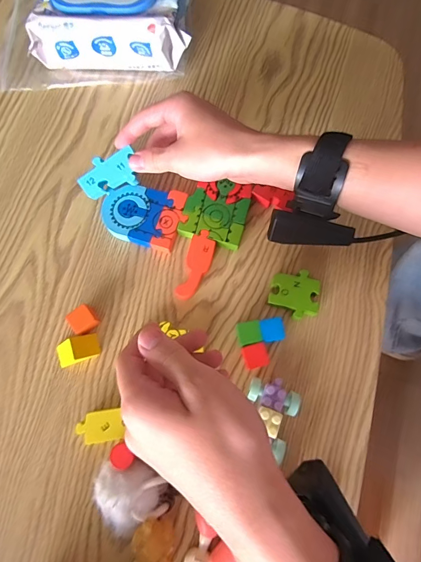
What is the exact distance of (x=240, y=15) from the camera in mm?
441

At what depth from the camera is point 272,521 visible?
175 mm

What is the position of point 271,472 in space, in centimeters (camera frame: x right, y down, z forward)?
(3.1, 9.6, 18.6)

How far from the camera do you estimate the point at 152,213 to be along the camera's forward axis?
361mm

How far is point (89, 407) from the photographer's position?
0.335 meters

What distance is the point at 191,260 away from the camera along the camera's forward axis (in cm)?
34.8

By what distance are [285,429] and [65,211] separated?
305 mm

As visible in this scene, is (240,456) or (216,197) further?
(216,197)

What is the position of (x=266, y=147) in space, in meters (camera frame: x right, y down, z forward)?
(0.043, -0.104, 0.274)

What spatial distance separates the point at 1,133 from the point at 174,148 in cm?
23.7

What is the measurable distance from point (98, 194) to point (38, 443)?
0.235 metres

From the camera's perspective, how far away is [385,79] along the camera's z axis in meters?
0.420

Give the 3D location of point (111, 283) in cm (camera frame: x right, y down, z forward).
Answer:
(-9.9, 0.2, 36.1)

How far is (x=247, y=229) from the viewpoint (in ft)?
1.221

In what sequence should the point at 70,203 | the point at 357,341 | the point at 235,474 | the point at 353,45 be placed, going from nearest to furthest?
1. the point at 235,474
2. the point at 357,341
3. the point at 70,203
4. the point at 353,45

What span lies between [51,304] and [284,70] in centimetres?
37.3

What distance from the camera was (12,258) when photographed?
36.9cm

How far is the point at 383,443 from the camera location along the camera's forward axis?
733 mm

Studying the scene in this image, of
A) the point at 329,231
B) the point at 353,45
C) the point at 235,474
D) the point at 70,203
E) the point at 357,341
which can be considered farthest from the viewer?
the point at 353,45

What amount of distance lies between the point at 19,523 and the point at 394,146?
16.65 inches

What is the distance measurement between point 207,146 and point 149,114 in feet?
0.244

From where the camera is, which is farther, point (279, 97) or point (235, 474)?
point (279, 97)
